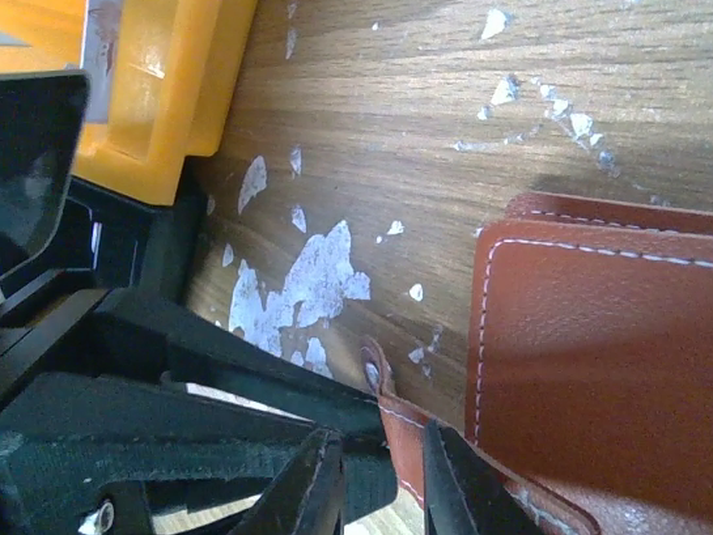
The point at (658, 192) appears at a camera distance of 0.083 metres.
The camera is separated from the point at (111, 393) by 0.103 metres.
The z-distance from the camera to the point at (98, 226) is 0.199 metres.
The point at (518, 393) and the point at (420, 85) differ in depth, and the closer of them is the point at (518, 393).
